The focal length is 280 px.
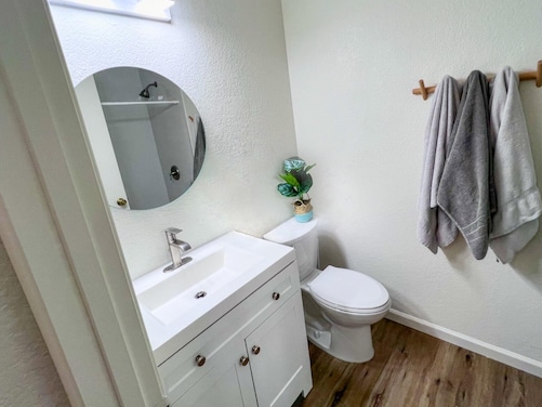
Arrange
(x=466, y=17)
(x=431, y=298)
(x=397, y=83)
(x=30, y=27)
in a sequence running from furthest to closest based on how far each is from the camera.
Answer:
(x=431, y=298), (x=397, y=83), (x=466, y=17), (x=30, y=27)

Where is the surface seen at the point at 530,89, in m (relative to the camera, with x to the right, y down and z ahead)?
(1.10, -0.48, 1.12)

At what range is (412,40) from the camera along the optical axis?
1326 mm

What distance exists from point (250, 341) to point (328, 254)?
1.06 meters

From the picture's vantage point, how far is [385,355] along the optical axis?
5.67ft

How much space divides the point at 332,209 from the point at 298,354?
0.91 metres

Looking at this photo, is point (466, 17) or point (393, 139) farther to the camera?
point (393, 139)

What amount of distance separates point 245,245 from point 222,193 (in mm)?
318

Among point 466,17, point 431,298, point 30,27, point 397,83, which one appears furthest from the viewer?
point 431,298

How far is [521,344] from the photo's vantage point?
4.84 ft

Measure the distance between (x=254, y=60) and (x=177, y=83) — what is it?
0.52 m

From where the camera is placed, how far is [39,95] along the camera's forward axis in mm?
359

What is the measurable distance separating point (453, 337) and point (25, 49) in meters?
2.18

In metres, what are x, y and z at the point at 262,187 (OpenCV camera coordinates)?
(-0.05, -0.10, 1.78)

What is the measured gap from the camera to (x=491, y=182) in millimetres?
1219

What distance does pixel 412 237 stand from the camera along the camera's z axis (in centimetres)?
165

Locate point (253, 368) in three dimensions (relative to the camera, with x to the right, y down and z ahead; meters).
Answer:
(-0.07, 0.68, 1.23)

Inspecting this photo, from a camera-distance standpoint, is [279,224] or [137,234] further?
[279,224]

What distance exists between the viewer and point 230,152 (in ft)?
5.22

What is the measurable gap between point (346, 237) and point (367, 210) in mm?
267

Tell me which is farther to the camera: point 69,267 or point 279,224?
point 279,224

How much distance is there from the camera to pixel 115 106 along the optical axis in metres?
1.21

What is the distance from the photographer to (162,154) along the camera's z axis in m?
1.38
